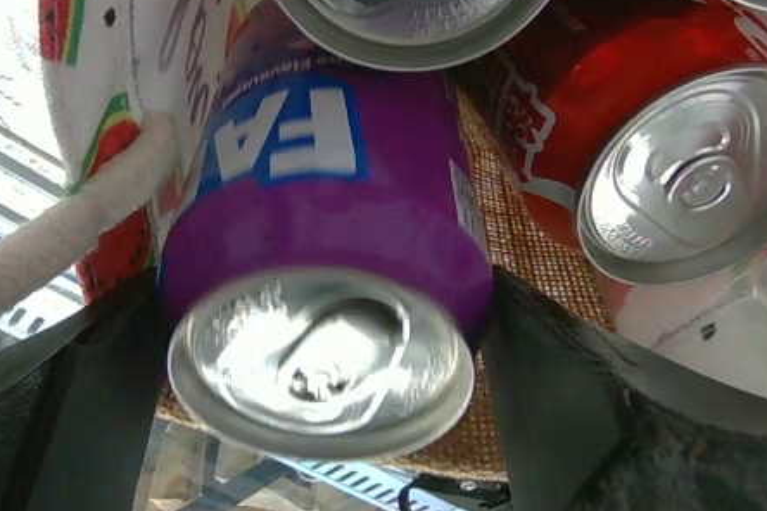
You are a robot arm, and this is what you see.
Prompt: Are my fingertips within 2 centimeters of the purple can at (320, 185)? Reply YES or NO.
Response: NO

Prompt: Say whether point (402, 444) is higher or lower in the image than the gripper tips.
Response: lower

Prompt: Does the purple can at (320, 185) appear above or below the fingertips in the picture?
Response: above

